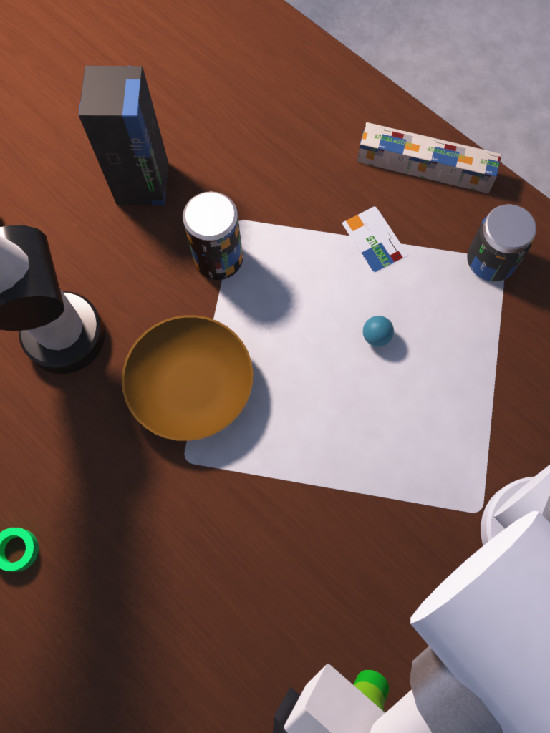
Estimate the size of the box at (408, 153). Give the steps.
True span ≈ 18.6 cm
Endpoints: (360, 142), (496, 174)
Span in the image = √((496 − 360)² + (174 − 142)²) = 140 px
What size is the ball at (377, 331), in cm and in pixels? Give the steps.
True span ≈ 3.9 cm
Endpoints: (367, 342), (389, 320)
Span in the image = √((389 − 367)² + (342 − 320)²) = 31 px
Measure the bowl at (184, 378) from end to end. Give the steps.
True span ≈ 16.2 cm
Endpoints: (128, 407), (246, 348)
Span in the image = √((246 − 128)² + (407 − 348)²) = 132 px
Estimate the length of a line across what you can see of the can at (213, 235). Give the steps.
True span ≈ 6.3 cm
Endpoints: (189, 242), (239, 229)
Span in the image = √((239 − 189)² + (242 − 229)²) = 52 px
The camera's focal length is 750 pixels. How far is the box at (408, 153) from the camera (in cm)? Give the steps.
Distance = focal length × true span / span in the image = 750 × 18.6 / 140 = 99.6 cm
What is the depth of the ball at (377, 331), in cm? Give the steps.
Distance = focal length × true span / span in the image = 750 × 3.9 / 31 = 94.4 cm
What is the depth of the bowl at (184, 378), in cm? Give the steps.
Distance = focal length × true span / span in the image = 750 × 16.2 / 132 = 92.0 cm
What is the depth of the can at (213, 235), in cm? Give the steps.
Distance = focal length × true span / span in the image = 750 × 6.3 / 52 = 90.9 cm
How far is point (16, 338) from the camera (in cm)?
98.4
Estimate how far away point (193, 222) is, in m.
0.895
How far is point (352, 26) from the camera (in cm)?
229.6
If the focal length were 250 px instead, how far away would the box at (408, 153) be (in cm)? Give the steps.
Distance = focal length × true span / span in the image = 250 × 18.6 / 140 = 33.2 cm
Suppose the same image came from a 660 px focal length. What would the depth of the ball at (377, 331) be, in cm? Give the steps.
Distance = focal length × true span / span in the image = 660 × 3.9 / 31 = 83.0 cm
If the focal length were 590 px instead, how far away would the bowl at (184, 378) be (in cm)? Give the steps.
Distance = focal length × true span / span in the image = 590 × 16.2 / 132 = 72.4 cm
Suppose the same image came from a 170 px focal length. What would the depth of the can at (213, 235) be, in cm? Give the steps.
Distance = focal length × true span / span in the image = 170 × 6.3 / 52 = 20.6 cm
